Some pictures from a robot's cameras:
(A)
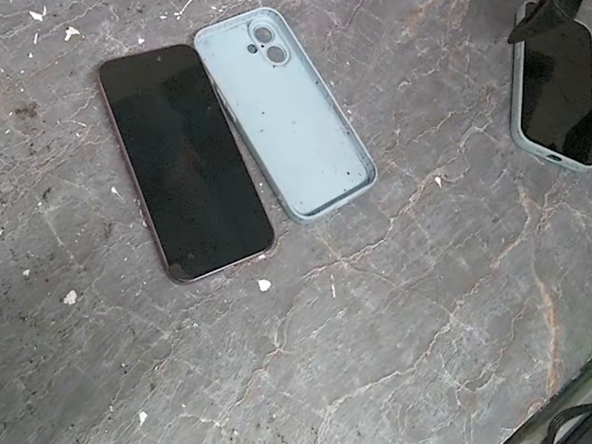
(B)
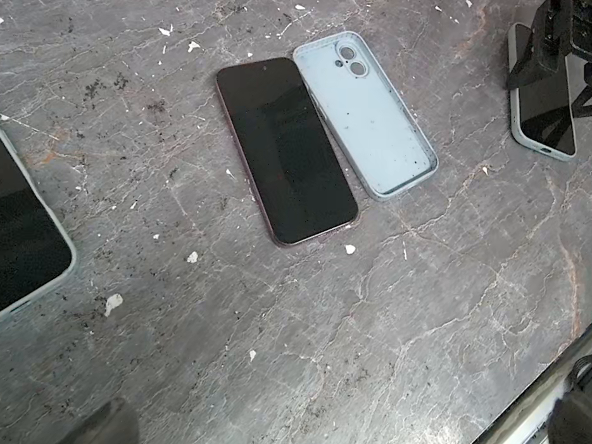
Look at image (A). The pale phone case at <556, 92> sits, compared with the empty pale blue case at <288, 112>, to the right in the photo.
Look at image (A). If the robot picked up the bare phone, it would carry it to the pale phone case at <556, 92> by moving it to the right in the frame.
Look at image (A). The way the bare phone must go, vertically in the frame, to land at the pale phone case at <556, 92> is up.
